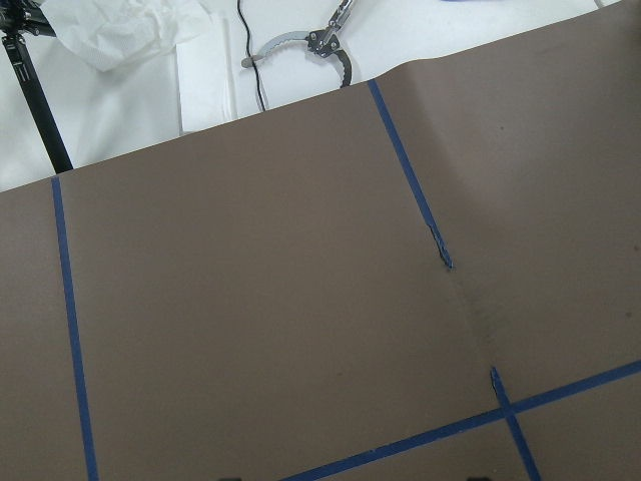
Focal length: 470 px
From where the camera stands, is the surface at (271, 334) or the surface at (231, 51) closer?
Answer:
the surface at (271, 334)
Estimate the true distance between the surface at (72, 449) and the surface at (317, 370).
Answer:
approx. 10.1 inches
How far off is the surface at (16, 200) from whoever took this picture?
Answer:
approx. 21.9 inches
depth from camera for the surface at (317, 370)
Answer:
approx. 18.6 inches
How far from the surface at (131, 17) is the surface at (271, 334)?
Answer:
approx. 21.1 inches
